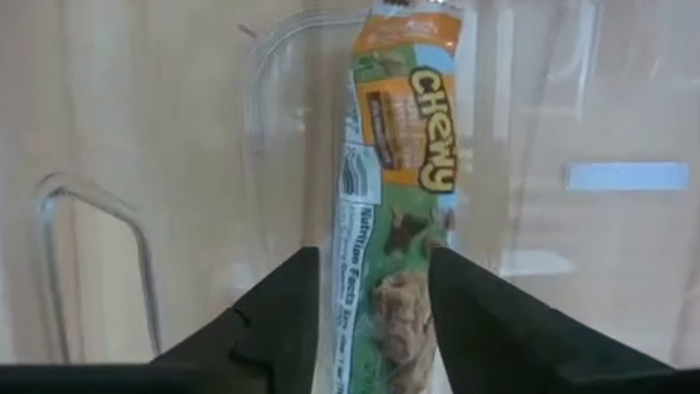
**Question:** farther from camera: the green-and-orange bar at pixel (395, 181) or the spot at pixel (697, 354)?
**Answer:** The spot at pixel (697, 354).

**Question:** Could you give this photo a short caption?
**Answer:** Gripper reaching for a wrapped Chewy snack bar

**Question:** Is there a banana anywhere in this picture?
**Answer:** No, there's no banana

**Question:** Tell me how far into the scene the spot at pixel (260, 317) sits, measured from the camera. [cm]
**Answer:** About 7.1 cm.

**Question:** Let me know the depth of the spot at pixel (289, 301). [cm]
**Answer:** About 7.7 cm.

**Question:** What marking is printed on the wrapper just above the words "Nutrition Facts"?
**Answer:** There is a barcode made of dark stripes on a white patch.

